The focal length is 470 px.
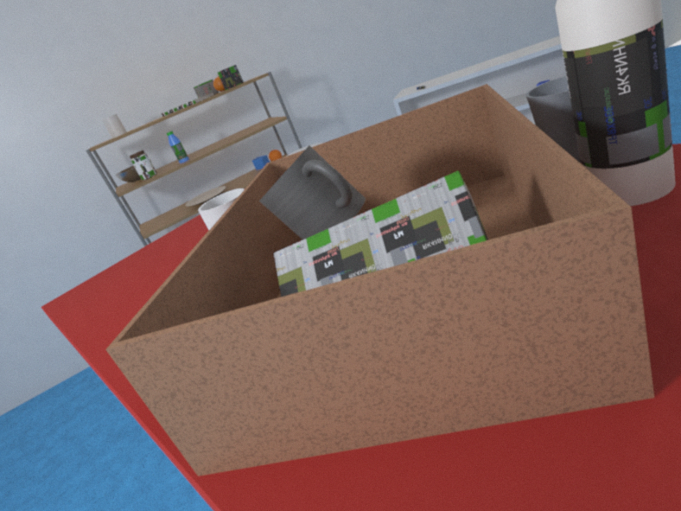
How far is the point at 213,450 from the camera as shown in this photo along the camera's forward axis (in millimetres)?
323

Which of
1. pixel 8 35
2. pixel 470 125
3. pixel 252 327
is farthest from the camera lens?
pixel 8 35

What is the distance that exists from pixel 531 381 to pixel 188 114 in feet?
8.60

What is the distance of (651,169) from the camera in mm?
420

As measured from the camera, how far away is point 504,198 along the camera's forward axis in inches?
21.50

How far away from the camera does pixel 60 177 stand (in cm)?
238.2

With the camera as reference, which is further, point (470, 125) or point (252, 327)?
point (470, 125)

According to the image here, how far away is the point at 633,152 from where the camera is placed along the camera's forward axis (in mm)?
414

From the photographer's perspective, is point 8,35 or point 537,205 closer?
point 537,205

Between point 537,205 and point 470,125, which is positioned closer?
point 537,205

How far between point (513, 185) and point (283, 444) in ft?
1.29

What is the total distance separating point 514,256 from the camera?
0.23m

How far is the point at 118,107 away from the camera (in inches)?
95.06

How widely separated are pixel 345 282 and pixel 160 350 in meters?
0.13

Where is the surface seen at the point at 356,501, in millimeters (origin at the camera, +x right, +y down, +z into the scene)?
(9, 144, 272)

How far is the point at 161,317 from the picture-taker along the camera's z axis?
339 millimetres

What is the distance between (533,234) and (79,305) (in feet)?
2.62

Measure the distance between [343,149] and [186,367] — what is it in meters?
0.40

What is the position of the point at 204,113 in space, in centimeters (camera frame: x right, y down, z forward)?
(-75.7, -78.8, 259.2)

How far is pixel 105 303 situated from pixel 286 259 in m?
0.50

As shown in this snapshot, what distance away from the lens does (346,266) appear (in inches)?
14.54

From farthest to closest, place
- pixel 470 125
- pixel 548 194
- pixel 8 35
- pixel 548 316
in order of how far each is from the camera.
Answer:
1. pixel 8 35
2. pixel 470 125
3. pixel 548 194
4. pixel 548 316

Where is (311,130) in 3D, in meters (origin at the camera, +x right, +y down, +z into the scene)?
(-0.178, -0.766, 2.869)
